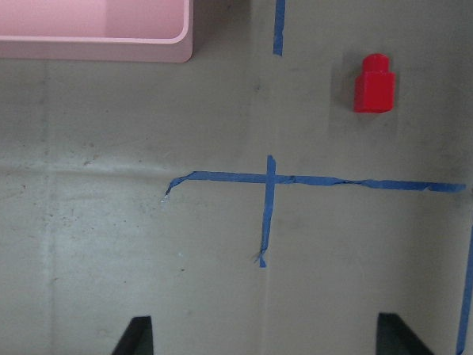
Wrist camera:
Please tell me the depth of the red block as seen from the camera.
37.2 cm.
If you want to line up with the red block, is it a left or a right move?
Right.
wrist cam: the red block above or below the jaws' center line, how far
Go 14.6 cm up.
